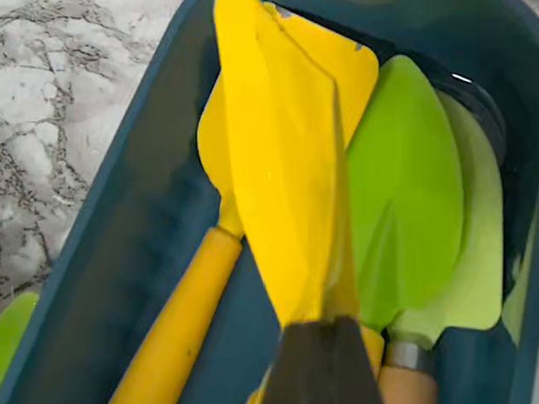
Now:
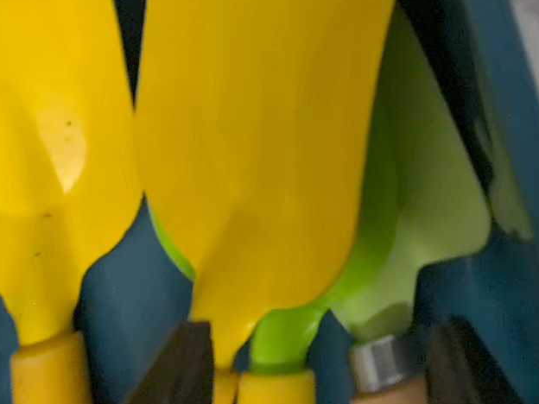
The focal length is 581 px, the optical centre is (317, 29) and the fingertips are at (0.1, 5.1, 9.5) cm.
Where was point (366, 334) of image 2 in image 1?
[408, 338]
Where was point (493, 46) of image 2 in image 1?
out of view
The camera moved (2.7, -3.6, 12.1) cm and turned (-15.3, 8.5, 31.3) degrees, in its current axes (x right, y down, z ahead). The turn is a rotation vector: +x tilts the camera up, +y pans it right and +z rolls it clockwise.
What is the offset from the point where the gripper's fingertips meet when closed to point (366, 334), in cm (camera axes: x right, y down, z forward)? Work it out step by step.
Match in image 1: (408, 338)
Lens distortion: small
With the camera's turn undone = (408, 338) rotated by (15.3, -8.5, -31.3) degrees = (413, 103)
Shift in y = 103 - 334 = -231 px
Pixels from centre = 103 - 29 = 74 px
Depth = (focal length · move down - pixels from centre · move ahead) / shift = (581 · (-3.6) - 74 · 12.1) / (-231) = (-2091.6 - 895.4) / (-231) = -2987 / (-231) = 12.9 cm
Right of the camera ≈ 1.1 cm
Down from the camera ≈ 6.3 cm
Offset = (right, down, depth) - fingertips = (1.1, 6.3, 12.9) - (0.1, 5.1, 9.5) = (1.0, 1.2, 3.4) cm
Between the fingers? no
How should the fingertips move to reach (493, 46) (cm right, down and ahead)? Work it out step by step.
Match in image 1: out of view, so can't triangulate
Estimated depth ≈ 8.2 cm
Right of the camera = (x - centre x) · depth / focal length = (493 - 317) · 8.2 / 581 = 2.5 cm
Down from the camera = (y - centre y) · depth / focal length = (46 - 29) · 8.2 / 581 = 0.2 cm
Offset = (right, down, depth) - fingertips = (2.5, 0.2, 8.2) - (0.1, 5.1, 9.5) = (2.4, -4.9, -1.3) cm
Between the fingers? no
